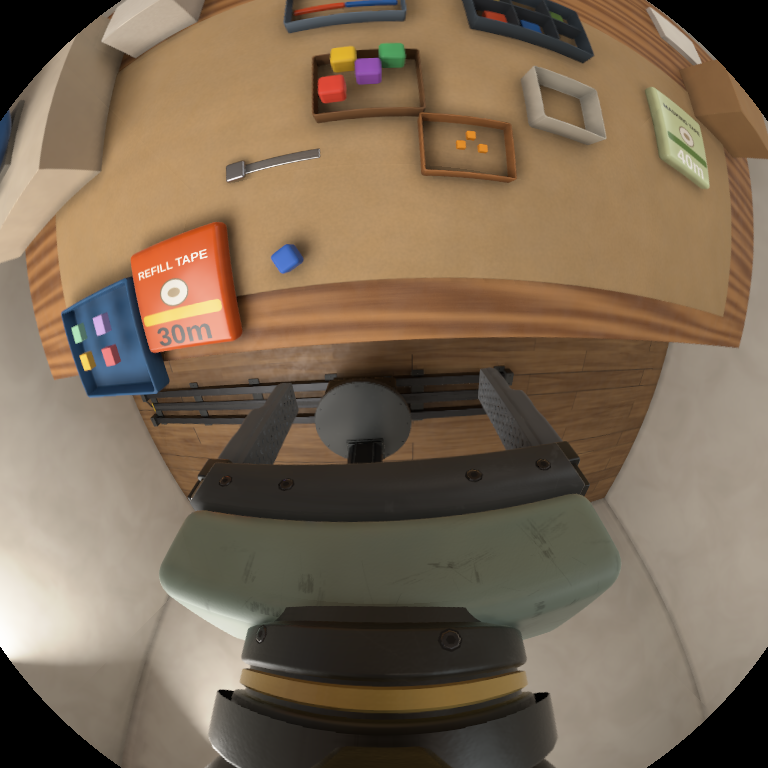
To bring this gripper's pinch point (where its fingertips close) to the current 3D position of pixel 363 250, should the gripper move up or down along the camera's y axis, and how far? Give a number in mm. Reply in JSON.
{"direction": "up", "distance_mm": 200}

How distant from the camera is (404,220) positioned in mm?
359

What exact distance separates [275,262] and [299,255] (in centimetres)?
3.7

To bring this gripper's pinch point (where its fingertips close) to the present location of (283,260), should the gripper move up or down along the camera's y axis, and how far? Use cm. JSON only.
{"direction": "up", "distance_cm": 17.9}

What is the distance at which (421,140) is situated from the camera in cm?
28.2

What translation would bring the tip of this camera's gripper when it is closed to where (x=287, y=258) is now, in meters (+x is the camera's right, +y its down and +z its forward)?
(-0.138, -0.181, 0.190)

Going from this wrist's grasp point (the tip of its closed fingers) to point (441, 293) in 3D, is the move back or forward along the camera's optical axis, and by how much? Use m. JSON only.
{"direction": "forward", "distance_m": 0.250}

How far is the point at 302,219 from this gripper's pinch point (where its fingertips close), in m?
0.336

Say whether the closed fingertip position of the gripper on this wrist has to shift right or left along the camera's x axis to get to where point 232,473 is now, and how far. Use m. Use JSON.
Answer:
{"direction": "left", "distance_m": 0.048}

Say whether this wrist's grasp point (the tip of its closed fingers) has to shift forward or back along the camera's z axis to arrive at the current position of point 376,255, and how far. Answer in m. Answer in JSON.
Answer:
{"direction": "forward", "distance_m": 0.219}

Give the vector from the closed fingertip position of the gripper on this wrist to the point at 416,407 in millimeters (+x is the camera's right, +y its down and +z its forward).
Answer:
(163, 115, 1245)

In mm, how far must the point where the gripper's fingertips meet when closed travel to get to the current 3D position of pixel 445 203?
336

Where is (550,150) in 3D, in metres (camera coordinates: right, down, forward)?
(0.272, -0.382, 0.287)

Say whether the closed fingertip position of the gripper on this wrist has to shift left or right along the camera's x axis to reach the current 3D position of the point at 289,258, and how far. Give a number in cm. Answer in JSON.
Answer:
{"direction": "left", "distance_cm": 13.5}

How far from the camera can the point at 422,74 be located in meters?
0.237

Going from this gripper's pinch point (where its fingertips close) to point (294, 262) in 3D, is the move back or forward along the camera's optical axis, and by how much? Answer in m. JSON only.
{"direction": "forward", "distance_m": 0.193}

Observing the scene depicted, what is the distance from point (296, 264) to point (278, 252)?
3.3cm

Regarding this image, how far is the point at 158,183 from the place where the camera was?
0.293 m

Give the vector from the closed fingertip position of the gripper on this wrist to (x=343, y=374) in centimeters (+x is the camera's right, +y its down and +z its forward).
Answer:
(-19.6, -4.9, 117.2)

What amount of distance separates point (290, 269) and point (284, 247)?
0.035 metres
